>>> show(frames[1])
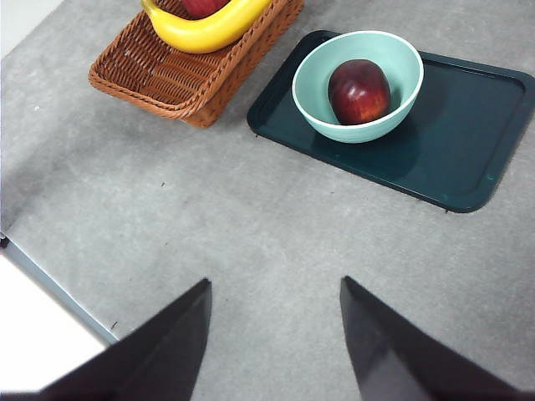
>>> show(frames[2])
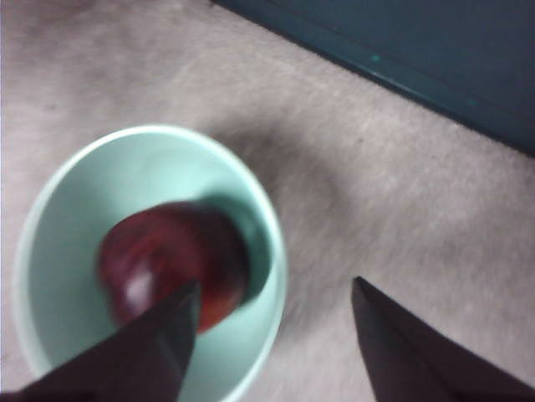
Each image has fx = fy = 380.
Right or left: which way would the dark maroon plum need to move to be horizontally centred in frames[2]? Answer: Right.
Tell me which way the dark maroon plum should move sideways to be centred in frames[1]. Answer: Left.
